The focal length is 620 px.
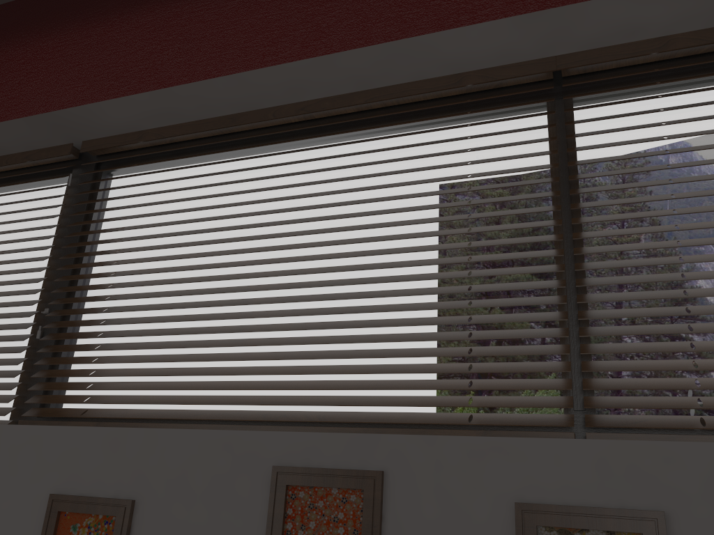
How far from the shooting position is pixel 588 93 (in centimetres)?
142

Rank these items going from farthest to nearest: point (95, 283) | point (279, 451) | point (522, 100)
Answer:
point (95, 283) → point (522, 100) → point (279, 451)

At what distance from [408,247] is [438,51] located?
47 centimetres

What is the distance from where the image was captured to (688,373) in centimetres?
120

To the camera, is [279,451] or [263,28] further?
[263,28]

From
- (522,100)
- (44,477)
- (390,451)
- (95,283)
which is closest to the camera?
(390,451)

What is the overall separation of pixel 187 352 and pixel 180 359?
0.08 metres

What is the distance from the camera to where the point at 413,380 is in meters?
1.35

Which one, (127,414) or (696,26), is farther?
(127,414)

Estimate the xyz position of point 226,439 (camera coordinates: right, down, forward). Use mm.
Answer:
(-237, 315, 1127)

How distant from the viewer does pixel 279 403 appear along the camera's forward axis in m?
1.41

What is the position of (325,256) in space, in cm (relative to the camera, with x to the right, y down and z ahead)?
(-8, -3, 151)

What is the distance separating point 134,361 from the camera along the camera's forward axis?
1597 mm

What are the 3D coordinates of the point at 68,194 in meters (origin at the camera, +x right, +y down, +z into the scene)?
(-0.92, -0.23, 1.97)

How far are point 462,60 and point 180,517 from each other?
117 centimetres

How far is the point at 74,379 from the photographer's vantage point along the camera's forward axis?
1.74 meters

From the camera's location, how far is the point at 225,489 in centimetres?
110

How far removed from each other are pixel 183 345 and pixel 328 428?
0.47 metres

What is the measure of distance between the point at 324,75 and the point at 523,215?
614mm

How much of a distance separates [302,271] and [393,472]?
65cm

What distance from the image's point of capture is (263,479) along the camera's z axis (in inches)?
42.4

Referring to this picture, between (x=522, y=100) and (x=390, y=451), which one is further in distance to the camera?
(x=522, y=100)

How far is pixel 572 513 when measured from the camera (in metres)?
0.88
